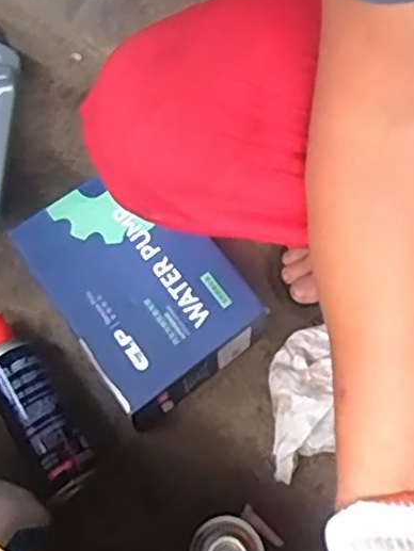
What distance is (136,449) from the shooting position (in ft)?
2.283

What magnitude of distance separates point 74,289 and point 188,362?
0.130 meters

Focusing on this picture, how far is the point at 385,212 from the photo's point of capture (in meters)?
0.335

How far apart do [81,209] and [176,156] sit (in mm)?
303

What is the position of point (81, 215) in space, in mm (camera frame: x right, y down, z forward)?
(-125, -63, 641)

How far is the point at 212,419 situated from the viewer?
701mm

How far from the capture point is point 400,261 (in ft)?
1.127

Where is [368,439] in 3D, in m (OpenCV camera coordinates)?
(0.090, 0.088, 0.386)

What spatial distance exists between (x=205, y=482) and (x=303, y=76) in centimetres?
45.1

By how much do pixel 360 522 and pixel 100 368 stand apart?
0.282m

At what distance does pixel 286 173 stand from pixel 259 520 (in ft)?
1.328

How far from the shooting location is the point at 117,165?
37.6 cm

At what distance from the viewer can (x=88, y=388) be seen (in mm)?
725

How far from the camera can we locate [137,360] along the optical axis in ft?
1.965

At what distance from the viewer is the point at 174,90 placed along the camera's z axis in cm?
34.9

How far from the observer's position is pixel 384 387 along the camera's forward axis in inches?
14.84

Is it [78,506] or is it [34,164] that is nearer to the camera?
[78,506]

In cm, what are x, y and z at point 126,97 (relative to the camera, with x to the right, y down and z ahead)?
(-4.6, -10.2, 35.4)

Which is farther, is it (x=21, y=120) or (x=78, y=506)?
(x=21, y=120)

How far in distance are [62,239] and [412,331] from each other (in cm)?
38.5
